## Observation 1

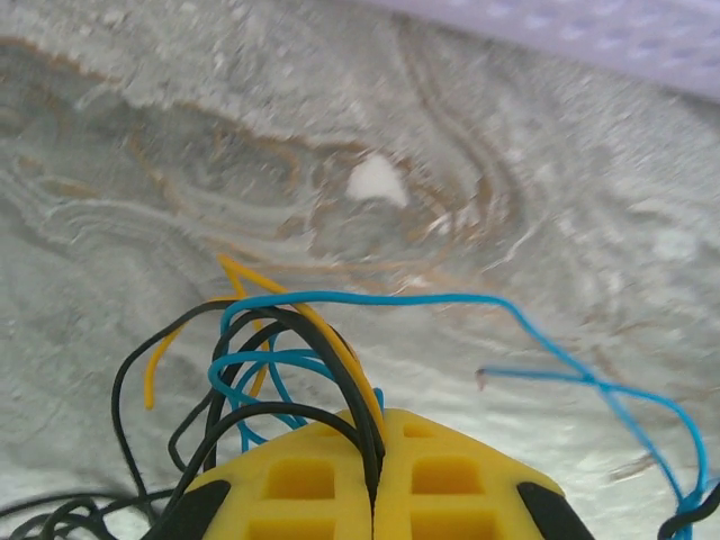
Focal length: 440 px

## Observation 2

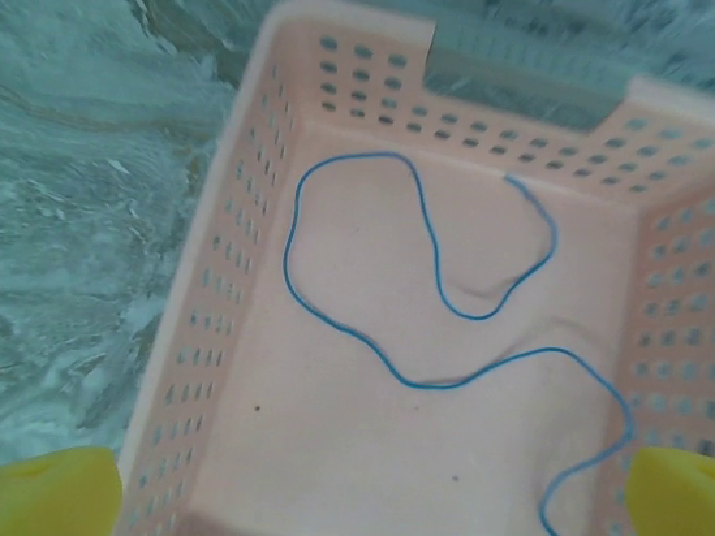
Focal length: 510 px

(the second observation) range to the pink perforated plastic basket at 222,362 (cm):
23.7
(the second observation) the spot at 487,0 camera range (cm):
30.6
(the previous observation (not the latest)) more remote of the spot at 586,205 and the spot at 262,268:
spot at 586,205
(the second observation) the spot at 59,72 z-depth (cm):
28.5
